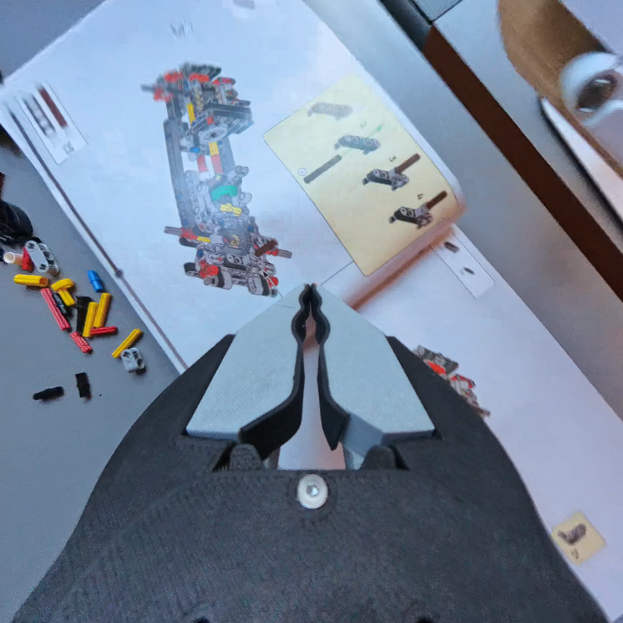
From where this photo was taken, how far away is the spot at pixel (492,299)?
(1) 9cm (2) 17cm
(2)
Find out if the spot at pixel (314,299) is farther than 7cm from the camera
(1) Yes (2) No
(1)
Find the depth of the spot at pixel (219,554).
4cm
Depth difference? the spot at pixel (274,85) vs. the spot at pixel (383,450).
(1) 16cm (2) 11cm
(2)
